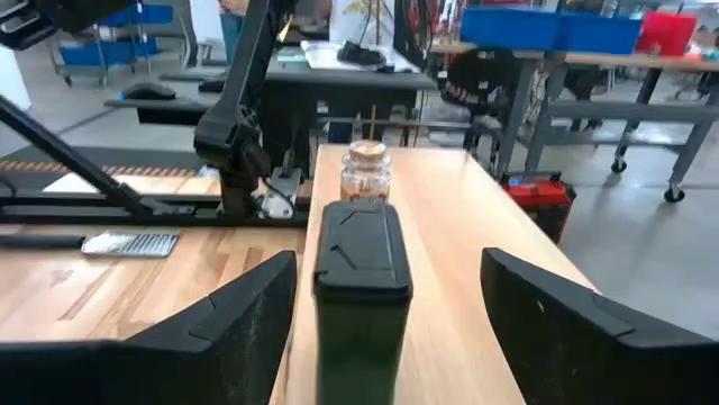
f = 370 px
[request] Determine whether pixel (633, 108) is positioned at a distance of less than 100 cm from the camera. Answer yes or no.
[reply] No.
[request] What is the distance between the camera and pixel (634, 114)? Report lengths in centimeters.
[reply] 258 cm.
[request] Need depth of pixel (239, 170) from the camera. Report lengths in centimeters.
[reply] 52 cm.
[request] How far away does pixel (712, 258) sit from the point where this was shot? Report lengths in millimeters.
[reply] 2141 mm.
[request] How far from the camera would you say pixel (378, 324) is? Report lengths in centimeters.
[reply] 11 cm.
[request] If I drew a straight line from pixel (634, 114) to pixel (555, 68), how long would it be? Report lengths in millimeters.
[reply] 734 mm.
